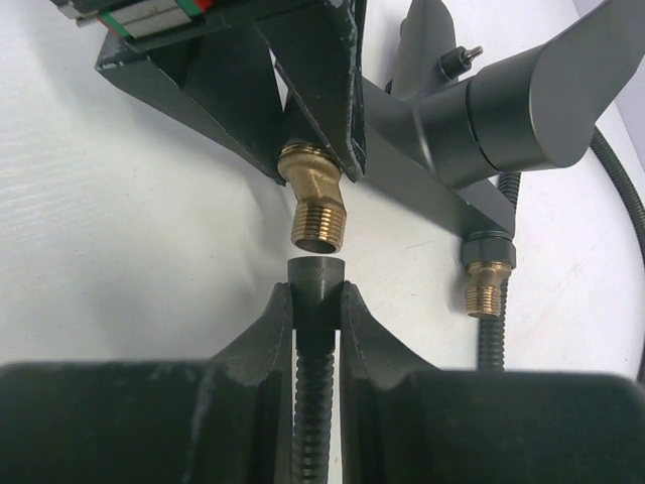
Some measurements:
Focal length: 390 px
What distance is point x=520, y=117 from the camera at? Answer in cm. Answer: Close to 15.7 centimeters.
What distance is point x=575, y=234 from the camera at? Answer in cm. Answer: Close to 38.3 centimeters.
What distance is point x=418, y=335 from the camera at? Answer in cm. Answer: Close to 23.0 centimeters.
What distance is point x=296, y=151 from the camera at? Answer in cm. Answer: Close to 14.4 centimeters.
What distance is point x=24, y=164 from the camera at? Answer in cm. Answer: Close to 13.3 centimeters.
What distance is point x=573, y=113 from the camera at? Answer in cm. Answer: Close to 16.5 centimeters.
